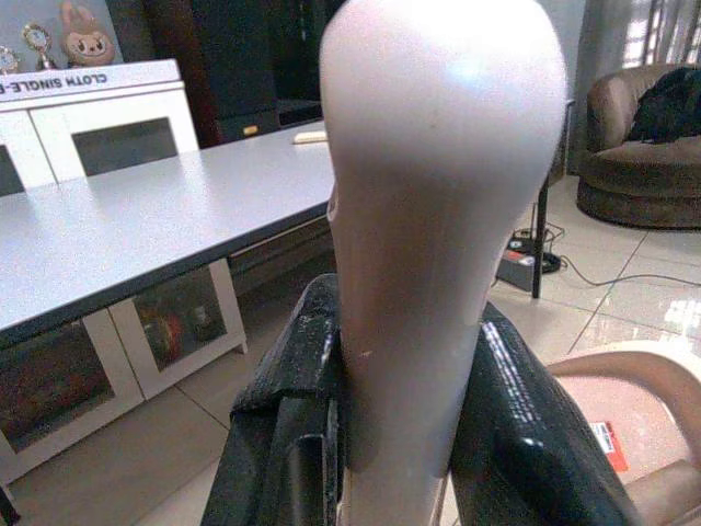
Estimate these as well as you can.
**Question:** What's the depth to the spot at pixel [112, 390]?
**Answer:** 112.6 cm

**Question:** how far away is the spot at pixel [94, 294] from the spot at pixel [112, 390]
**Answer:** 83.4 cm

**Question:** Is the distance from the camera to the spot at pixel [136, 363] smaller than the distance from the camera to the spot at pixel [556, 397]? True or false?
**Answer:** false

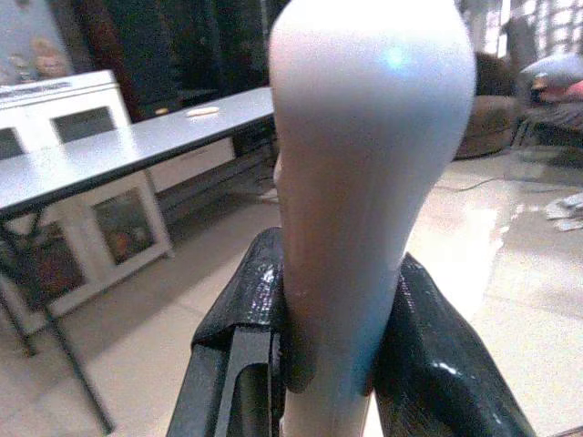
**Question:** What's the depth to the spot at pixel [401, 334]?
**Answer:** 6.3 cm

**Question:** how far away is the spot at pixel [200, 354] from the spot at pixel [379, 363]
**Answer:** 3.3 cm

